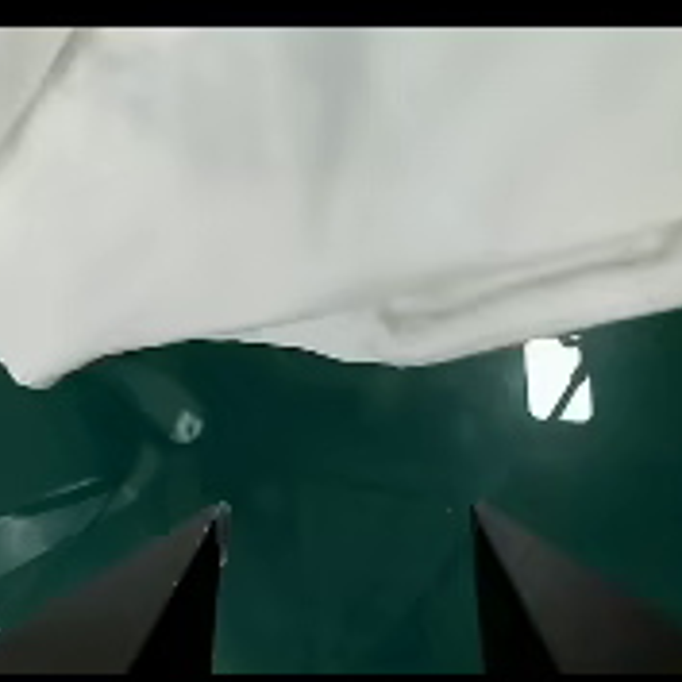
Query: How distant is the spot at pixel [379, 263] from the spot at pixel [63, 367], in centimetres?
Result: ~15.4 centimeters
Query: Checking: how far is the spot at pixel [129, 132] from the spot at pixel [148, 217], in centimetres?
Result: ~2.7 centimeters
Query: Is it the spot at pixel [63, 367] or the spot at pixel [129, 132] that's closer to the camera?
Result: the spot at pixel [129, 132]
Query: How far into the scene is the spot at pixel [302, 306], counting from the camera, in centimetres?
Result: ~26.0 centimeters
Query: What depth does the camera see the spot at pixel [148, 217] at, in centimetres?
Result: ~28.6 centimeters
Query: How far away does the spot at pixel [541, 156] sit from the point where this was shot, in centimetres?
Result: ~21.7 centimeters
